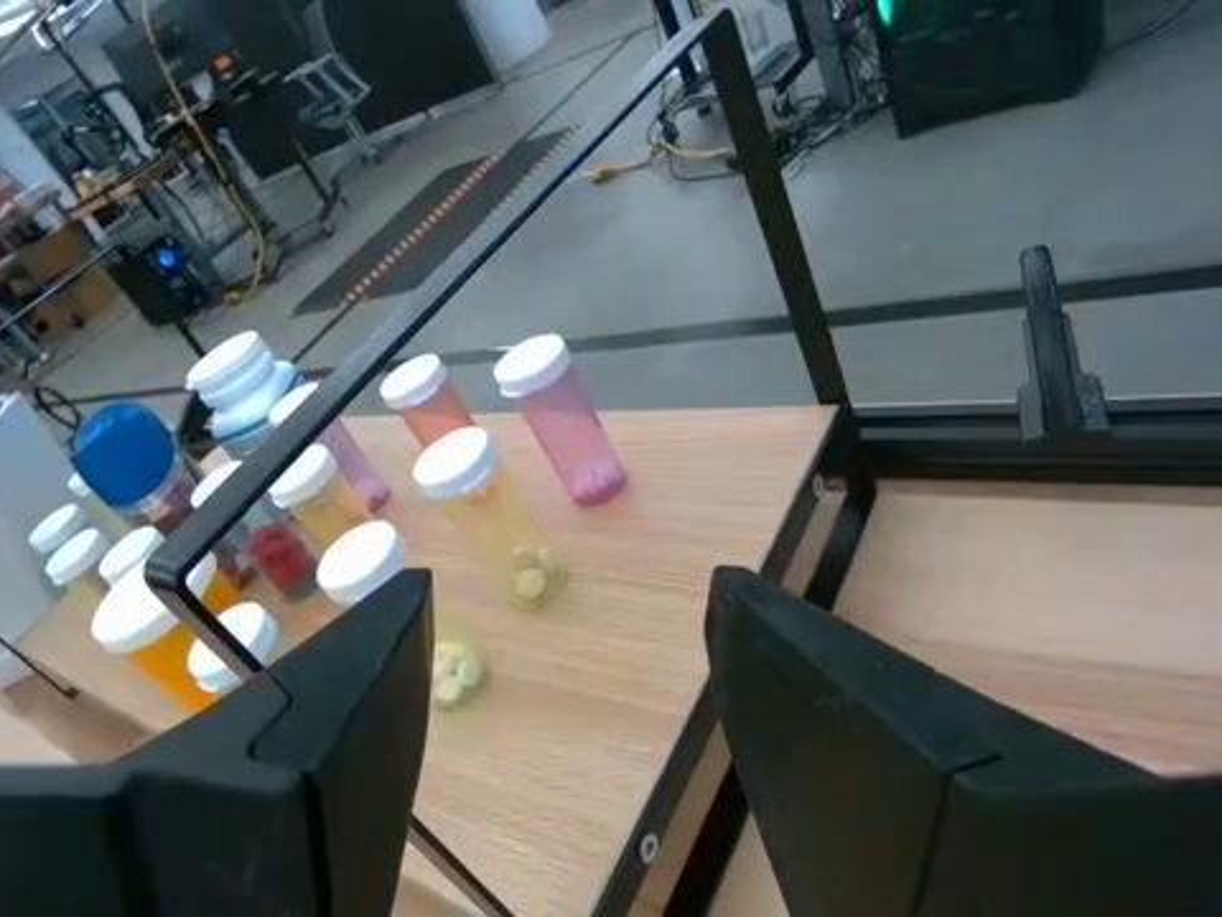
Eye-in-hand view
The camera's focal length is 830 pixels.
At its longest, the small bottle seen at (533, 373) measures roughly 2.4 inches.
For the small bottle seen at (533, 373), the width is 0.9 inches.
